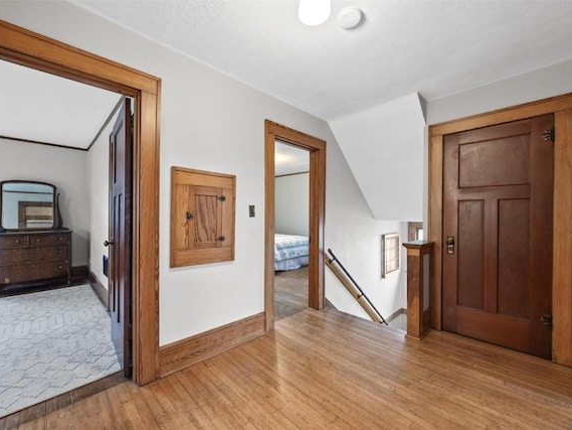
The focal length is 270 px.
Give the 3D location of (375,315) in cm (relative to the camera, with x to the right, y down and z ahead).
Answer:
(156, 176, 469)

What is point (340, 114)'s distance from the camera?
3.23 meters

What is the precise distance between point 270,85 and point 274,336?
2.44m

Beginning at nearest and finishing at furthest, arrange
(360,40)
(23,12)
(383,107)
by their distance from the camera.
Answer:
(23,12) → (360,40) → (383,107)

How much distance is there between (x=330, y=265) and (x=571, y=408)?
230cm

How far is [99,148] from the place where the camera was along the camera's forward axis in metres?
4.07

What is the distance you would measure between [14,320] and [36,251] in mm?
1625

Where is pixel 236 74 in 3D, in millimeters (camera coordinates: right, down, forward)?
(-440, -1249, 2341)

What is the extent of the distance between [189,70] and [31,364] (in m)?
2.72

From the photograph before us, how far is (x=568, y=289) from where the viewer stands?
216cm

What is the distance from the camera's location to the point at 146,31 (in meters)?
1.79

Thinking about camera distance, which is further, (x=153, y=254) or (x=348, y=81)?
(x=348, y=81)

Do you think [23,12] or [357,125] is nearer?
[23,12]

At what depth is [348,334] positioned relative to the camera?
2.68 meters

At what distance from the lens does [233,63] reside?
7.17 ft

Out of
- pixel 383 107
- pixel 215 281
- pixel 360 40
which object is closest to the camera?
pixel 360 40

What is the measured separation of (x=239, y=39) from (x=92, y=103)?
2223 mm

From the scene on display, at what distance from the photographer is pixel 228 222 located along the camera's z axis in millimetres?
2359

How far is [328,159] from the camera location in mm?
3488

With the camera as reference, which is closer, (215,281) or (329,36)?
(329,36)

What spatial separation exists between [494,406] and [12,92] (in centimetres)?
497

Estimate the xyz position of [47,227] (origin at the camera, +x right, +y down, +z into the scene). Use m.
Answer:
(-4.11, 0.21, 4.45)

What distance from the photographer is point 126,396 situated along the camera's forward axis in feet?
5.65
